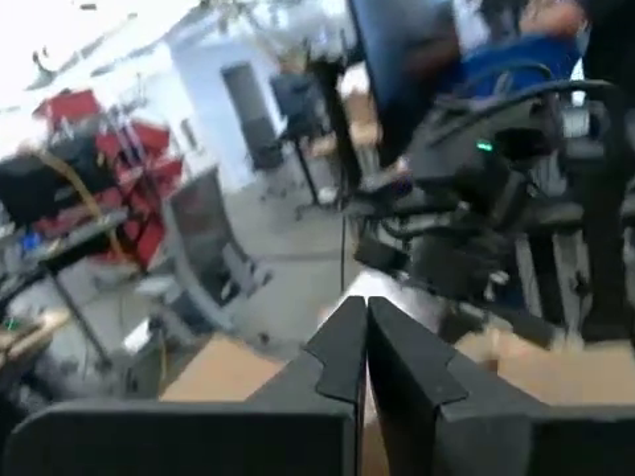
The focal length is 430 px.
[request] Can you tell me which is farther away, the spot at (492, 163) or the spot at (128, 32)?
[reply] spot at (128, 32)
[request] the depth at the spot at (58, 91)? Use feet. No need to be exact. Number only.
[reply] 13
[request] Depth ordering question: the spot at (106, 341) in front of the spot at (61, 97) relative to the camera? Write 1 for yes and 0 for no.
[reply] 1
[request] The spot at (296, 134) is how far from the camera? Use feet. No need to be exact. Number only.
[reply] 14
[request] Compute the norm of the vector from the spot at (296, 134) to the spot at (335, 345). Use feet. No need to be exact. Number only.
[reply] 14
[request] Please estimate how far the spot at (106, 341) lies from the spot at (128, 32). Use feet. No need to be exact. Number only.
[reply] 10
